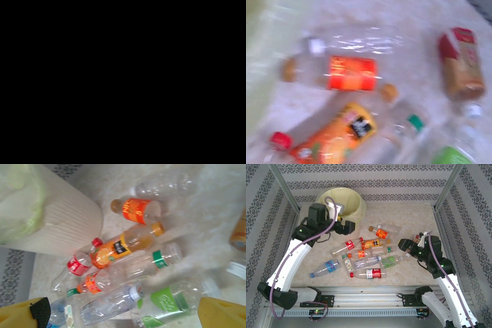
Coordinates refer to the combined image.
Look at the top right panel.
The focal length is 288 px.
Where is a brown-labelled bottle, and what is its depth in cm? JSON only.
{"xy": [460, 65], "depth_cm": 53.6}
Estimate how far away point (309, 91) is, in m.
0.485
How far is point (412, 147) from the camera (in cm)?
48.4
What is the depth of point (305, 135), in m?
0.443
